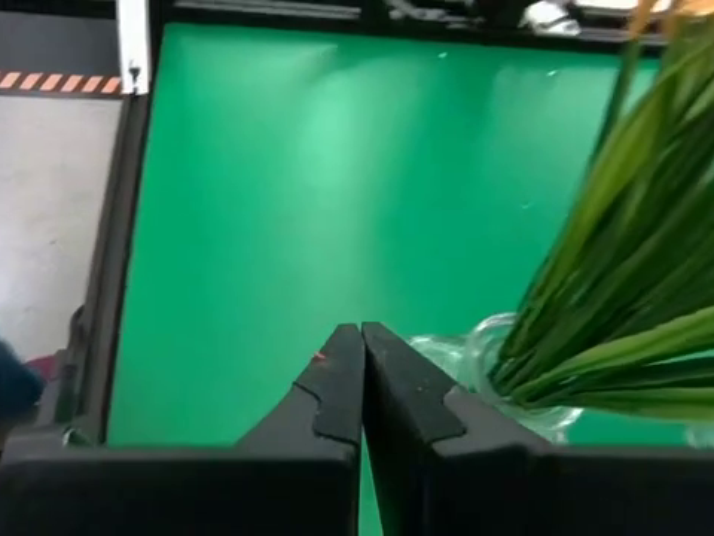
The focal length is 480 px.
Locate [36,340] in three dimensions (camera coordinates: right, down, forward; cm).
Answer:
(-71.6, 16.1, 101.0)

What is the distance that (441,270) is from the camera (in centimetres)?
35.6

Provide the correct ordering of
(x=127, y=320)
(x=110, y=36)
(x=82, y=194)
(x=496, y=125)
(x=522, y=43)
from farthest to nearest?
(x=110, y=36) > (x=82, y=194) > (x=522, y=43) > (x=496, y=125) > (x=127, y=320)

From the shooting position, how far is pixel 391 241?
14.23 inches

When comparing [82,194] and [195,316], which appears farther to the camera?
[82,194]

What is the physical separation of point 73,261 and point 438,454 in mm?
1279

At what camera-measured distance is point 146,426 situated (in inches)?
10.08

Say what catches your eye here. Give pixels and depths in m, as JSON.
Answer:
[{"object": "yellow vase", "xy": [491, 358], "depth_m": 0.181}]

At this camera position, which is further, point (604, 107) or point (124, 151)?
point (604, 107)

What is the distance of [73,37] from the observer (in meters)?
1.540

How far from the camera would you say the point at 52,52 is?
149.0cm

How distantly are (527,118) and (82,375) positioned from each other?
17.02 inches

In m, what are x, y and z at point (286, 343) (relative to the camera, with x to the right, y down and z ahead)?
(-0.045, 0.047, 0.301)

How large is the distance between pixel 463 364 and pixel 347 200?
0.213 meters

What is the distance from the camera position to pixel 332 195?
14.71 inches

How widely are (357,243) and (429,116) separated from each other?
166 mm

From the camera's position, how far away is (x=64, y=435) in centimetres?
20.0

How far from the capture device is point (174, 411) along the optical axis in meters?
0.264
